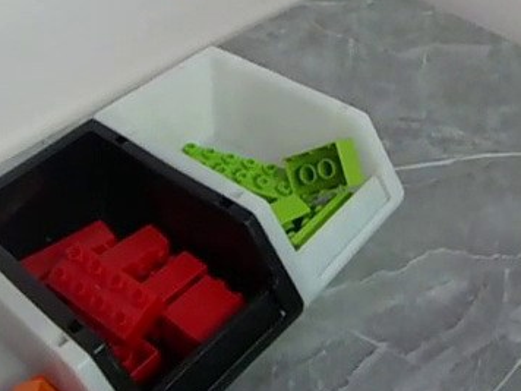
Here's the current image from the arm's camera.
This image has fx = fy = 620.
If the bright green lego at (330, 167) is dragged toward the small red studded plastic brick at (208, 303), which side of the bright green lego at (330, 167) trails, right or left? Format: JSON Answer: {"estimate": "right"}
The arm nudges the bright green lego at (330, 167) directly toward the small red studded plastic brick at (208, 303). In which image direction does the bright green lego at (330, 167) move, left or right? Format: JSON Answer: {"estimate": "left"}
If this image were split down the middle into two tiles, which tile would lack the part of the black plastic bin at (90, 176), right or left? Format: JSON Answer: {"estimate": "right"}
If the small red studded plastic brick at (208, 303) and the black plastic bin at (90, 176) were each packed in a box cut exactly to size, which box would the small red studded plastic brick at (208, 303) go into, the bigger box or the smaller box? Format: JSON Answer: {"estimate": "the smaller box"}
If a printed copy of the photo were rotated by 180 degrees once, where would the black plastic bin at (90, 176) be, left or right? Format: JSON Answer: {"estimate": "right"}
